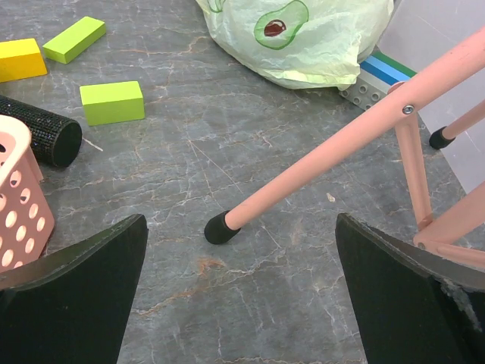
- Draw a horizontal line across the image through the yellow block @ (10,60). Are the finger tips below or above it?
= below
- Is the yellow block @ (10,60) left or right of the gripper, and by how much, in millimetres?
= left by 210
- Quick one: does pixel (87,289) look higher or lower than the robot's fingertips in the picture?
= lower
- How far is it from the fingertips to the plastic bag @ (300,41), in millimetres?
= 237
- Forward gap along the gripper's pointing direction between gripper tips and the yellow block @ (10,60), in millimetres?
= 189
